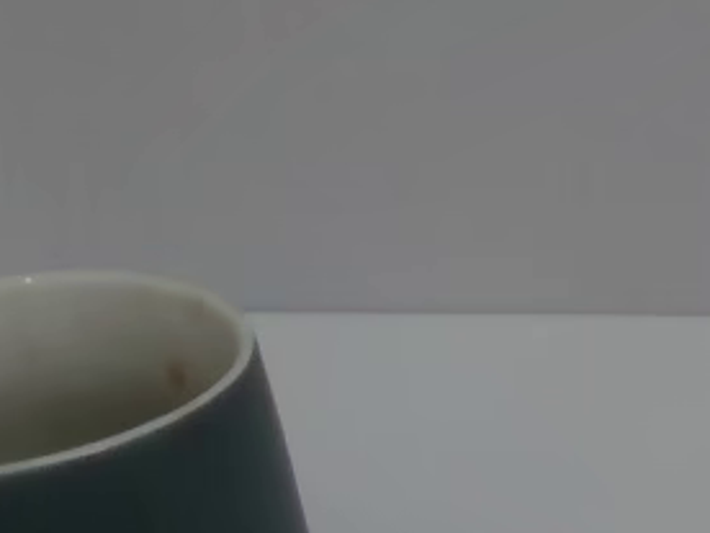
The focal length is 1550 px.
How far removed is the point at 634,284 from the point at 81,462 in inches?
11.26

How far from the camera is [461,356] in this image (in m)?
0.458

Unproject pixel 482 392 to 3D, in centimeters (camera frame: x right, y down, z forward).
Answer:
(3.6, 3.5, 43.3)

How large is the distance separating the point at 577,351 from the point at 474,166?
0.063m

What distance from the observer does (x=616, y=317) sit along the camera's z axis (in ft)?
1.564

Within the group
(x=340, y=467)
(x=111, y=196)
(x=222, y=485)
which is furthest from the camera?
(x=111, y=196)

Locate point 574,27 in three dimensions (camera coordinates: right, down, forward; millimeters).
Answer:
(62, -68, 440)

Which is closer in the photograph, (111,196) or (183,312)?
(183,312)

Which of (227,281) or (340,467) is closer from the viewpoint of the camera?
(340,467)

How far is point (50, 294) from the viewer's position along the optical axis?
28.0 cm

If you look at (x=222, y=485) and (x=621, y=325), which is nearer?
(x=222, y=485)

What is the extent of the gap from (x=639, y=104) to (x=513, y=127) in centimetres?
3.8

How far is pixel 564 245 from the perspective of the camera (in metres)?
0.470

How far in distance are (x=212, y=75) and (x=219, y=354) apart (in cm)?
21.6

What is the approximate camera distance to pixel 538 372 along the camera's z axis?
1.455 ft

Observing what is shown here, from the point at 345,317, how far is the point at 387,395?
6.1cm

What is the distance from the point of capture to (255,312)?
501mm

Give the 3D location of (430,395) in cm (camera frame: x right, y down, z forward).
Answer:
(2.1, 3.6, 43.4)

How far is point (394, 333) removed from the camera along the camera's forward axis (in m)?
0.478

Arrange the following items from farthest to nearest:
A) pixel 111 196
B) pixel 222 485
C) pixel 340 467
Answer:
1. pixel 111 196
2. pixel 340 467
3. pixel 222 485

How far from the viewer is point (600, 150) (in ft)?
1.493

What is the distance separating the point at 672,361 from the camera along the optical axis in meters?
0.443

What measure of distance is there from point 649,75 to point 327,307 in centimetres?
12.7
